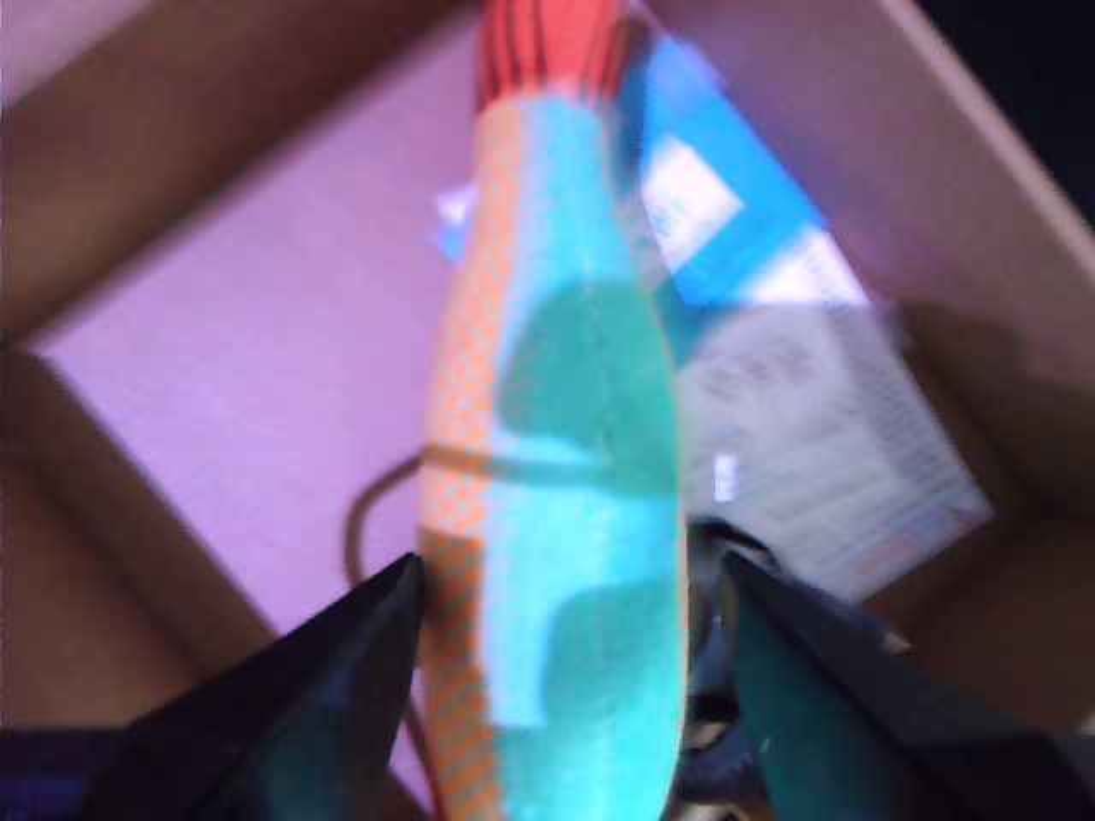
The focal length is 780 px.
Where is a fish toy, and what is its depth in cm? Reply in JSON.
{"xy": [558, 478], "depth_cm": 12.7}
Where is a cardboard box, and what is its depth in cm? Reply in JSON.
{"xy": [257, 342], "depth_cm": 19.3}
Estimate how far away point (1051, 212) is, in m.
0.149
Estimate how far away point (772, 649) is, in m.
0.106
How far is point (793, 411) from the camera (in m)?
0.206
